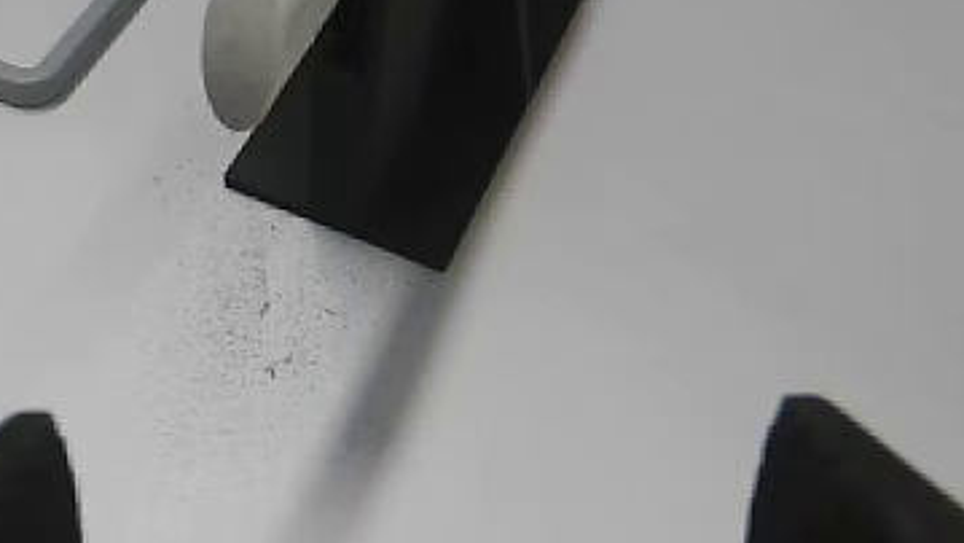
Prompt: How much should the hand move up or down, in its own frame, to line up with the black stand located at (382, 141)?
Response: down by 67mm

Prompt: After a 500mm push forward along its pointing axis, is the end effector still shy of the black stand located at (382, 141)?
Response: no

